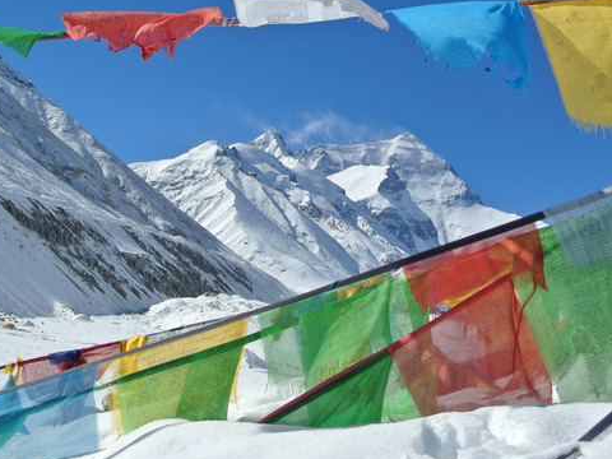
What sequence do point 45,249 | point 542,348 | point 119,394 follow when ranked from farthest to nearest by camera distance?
point 45,249 > point 119,394 > point 542,348

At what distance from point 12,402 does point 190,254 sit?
208 ft

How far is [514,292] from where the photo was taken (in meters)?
3.81

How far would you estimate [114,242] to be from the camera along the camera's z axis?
53528 millimetres

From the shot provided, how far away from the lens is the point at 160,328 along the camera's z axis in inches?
901

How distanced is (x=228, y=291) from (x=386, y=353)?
6355cm

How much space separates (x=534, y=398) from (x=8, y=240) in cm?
4148

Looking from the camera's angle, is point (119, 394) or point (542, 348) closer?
point (542, 348)

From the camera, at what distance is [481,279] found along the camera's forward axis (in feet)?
13.8

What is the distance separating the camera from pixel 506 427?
310 cm

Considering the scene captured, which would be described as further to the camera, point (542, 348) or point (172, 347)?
point (172, 347)

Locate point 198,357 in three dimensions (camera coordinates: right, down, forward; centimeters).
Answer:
(-69, 83, 431)

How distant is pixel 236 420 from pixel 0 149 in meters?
63.9

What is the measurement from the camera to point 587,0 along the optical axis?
3959 millimetres

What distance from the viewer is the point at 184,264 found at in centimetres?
6270

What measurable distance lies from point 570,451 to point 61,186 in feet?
217

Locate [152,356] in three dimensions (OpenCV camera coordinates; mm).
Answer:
(-1118, 927, 4909)

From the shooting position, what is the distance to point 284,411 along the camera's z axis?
3.83m

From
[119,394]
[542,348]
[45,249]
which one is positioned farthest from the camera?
[45,249]

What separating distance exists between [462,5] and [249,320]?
2697 millimetres

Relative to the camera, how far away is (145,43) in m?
5.14

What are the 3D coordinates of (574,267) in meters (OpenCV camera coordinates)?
(1.52, 0.21, 3.63)
